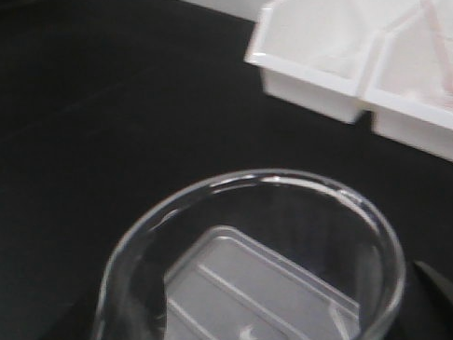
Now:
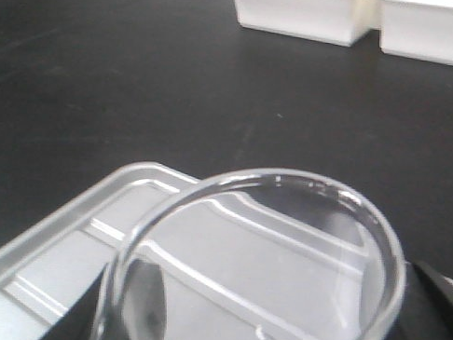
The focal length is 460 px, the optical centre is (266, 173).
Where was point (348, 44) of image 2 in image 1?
[349, 123]
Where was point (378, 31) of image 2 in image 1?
[370, 114]
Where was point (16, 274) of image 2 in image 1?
hidden
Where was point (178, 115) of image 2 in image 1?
hidden
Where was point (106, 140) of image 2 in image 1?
hidden
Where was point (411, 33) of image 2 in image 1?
[395, 126]
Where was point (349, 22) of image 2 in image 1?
[351, 110]
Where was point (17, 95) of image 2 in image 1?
[112, 151]
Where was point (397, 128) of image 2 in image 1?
[380, 204]
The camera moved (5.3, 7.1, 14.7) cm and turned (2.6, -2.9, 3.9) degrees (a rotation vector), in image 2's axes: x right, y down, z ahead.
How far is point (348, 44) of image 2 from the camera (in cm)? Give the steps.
Match in image 1: (349, 123)
Lens distortion: small
Without the rotation = (349, 123) rotated by (-2.6, 2.9, -3.9) degrees = (370, 137)
Parallax in y = 137 - 44 = 93 px
Pixels from centre = 137 - 173 = -36 px
Depth = (focal length * move down - pixels from centre * move ahead) / parallax = (460 * 7.1 - (-36) * 14.7) / 93 = (3266 - (-529.2)) / 93 = 3795.2 / 93 = 40.8 cm
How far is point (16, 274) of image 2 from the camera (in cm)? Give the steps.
Match in image 1: hidden, so can't triangulate
Depth by eye ≈ 20.0 cm
